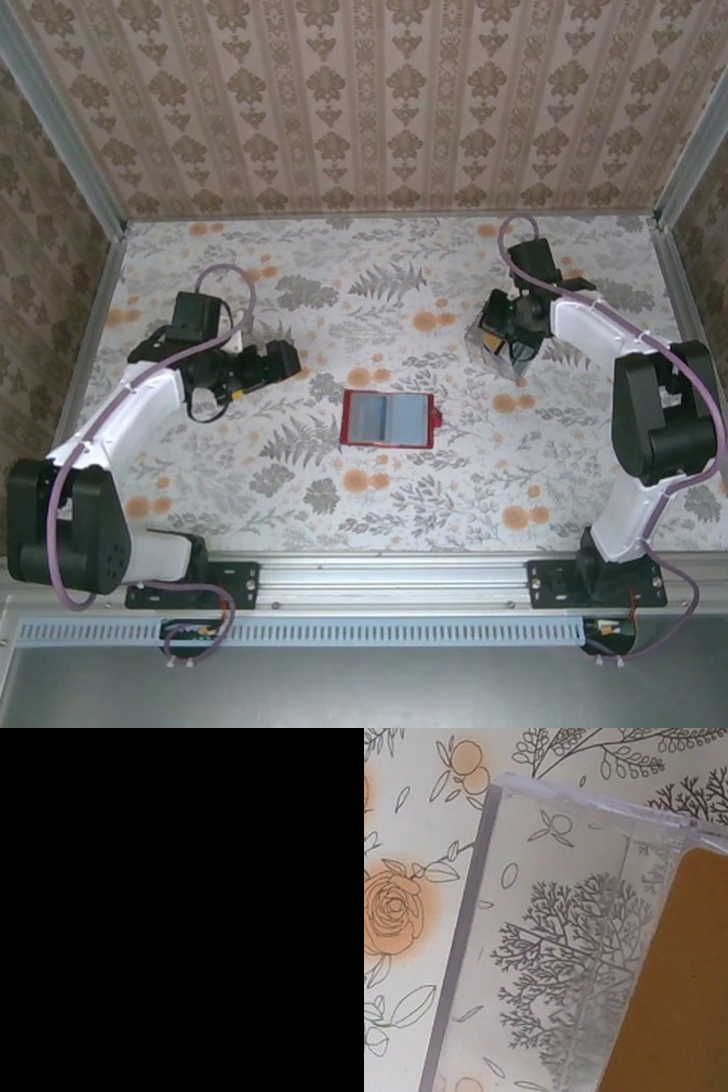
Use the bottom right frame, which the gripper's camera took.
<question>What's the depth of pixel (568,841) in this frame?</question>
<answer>16.1 centimetres.</answer>
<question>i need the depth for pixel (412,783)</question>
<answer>18.0 centimetres.</answer>
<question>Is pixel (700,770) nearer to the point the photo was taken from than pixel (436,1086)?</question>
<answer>Yes.</answer>
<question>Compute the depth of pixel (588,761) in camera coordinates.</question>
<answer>15.9 centimetres.</answer>
